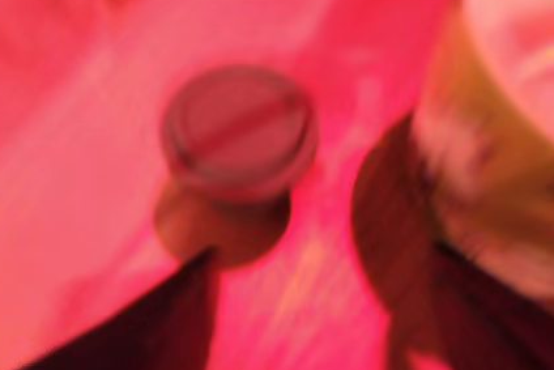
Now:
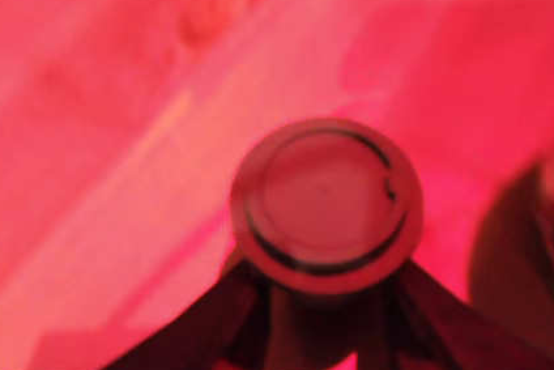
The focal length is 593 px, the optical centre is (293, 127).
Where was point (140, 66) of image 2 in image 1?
[64, 21]
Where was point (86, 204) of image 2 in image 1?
[13, 145]
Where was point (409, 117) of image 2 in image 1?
[311, 65]
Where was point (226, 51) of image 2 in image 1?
[145, 7]
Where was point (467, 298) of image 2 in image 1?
[352, 218]
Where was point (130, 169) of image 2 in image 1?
[53, 114]
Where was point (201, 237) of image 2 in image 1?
[119, 172]
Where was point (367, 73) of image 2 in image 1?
[275, 27]
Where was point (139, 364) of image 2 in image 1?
on the gripper
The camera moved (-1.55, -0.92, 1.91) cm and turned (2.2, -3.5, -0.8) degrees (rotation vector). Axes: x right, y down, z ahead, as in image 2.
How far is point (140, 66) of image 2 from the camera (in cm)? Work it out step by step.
In image 1: (64, 21)
Lens distortion: small
With the camera's turn undone = (64, 21) rotated by (-2.2, 3.5, 0.8) degrees = (107, 43)
Parallax in x = 107 − 140 = -33 px
Pixels from centre = 107 − 293 = -186 px
Depth = (focal length × move right − pixels from centre × move ahead) ÷ parallax = (593 × (-1.55) − (-186) × 1.91) ÷ (-33) = (-919.15 − (-355.26)) ÷ (-33) = -563.89 ÷ (-33) = 17.1 cm
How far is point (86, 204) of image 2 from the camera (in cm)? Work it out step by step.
In image 1: (13, 145)
Lens distortion: small
With the camera's turn undone = (13, 145) rotated by (-2.2, 3.5, 0.8) degrees = (55, 163)
Parallax in y = 163 − 204 = -41 px
Pixels from centre = 163 − 127 = 36 px
Depth = (focal length × move down − pixels from centre × move ahead) ÷ parallax = (593 × (-0.92) − 36 × 1.91) ÷ (-41) = (-545.56 − 68.76) ÷ (-41) = -614.32 ÷ (-41) = 15.0 cm
